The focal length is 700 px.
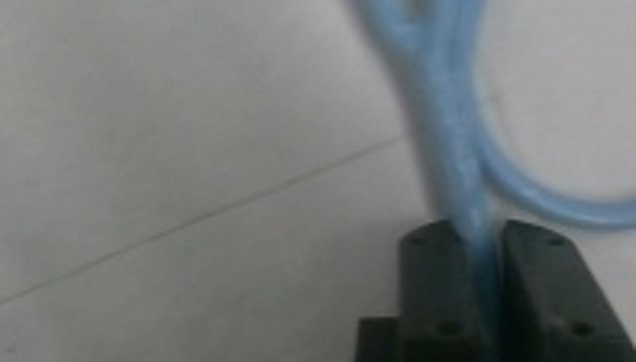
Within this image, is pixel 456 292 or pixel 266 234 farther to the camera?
pixel 266 234

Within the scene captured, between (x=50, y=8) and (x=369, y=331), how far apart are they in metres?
0.07

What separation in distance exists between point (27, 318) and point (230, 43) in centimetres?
5.3

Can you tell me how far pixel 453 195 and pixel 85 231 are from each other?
0.06m

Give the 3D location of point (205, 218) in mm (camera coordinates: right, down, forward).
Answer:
(-17, 6, 111)

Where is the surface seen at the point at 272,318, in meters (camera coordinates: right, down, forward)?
(-0.007, 0.022, 0.110)

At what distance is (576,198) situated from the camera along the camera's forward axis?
0.343 ft

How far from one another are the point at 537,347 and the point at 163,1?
7.5 cm

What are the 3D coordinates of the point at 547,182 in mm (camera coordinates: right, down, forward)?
(35, 0, 105)

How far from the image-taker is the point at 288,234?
0.11 meters

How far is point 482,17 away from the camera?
105 millimetres

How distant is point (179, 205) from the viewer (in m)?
0.11

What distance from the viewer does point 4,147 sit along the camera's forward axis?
11.4cm

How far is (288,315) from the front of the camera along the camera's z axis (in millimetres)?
110

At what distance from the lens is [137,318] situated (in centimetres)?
11.2

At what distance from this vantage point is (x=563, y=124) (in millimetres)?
104

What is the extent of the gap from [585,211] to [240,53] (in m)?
0.06

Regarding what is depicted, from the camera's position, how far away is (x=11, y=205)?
0.11 m

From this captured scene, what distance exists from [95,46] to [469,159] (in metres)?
0.06

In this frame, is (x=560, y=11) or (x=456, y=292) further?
(x=560, y=11)
